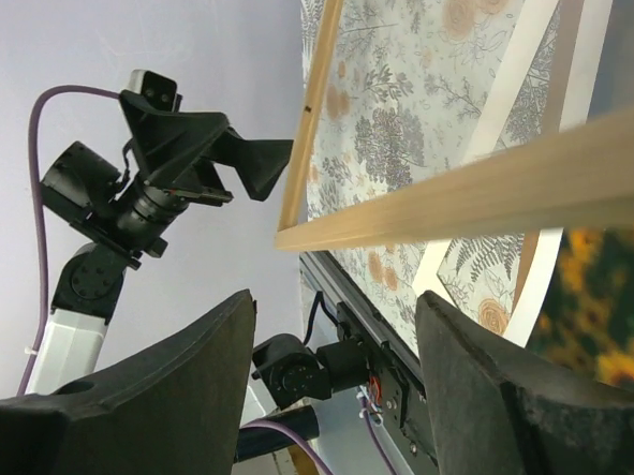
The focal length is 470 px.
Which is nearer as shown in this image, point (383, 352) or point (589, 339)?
point (589, 339)

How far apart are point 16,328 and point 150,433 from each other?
83.2cm

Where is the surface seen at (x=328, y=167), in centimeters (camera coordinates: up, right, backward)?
(9.8, 1.7, -65.4)

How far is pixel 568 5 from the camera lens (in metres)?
0.247

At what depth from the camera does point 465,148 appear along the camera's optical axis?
35.7cm

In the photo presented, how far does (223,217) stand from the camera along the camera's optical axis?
807mm

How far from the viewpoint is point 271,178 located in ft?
1.519

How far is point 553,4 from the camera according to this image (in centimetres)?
25.7

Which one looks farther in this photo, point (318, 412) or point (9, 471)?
point (318, 412)

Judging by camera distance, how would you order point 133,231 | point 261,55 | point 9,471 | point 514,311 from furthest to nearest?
point 261,55
point 133,231
point 514,311
point 9,471

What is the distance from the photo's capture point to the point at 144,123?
40.1cm

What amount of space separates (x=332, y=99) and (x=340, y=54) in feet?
0.207

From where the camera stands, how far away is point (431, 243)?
1.401 ft

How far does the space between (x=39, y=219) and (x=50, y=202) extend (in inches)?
1.85

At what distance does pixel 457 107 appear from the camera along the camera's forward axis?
358 mm

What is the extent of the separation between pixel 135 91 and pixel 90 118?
9.61 inches

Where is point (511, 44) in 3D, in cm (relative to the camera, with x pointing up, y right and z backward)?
(12.5, 12.6, -29.3)

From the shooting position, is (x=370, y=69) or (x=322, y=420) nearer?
(x=370, y=69)

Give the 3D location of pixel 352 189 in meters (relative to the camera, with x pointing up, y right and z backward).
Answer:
(0.061, 0.045, -0.588)

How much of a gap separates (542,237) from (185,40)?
1.894ft

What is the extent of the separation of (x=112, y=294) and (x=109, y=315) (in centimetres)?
2.5

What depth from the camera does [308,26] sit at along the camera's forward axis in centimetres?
64.1

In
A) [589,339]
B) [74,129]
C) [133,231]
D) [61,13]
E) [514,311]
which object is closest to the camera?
[589,339]
